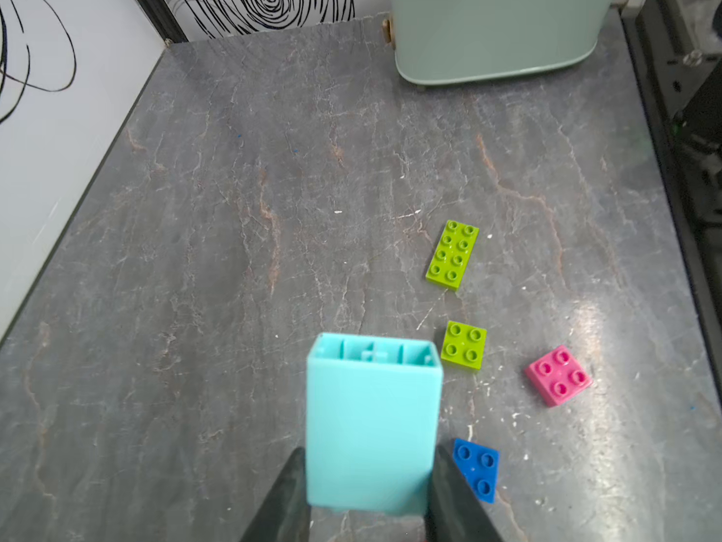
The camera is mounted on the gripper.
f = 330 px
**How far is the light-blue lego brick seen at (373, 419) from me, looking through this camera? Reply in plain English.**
The depth is 3.1 in.

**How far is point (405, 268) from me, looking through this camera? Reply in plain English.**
The depth is 12.9 in.

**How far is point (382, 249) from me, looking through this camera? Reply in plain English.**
The depth is 13.5 in.

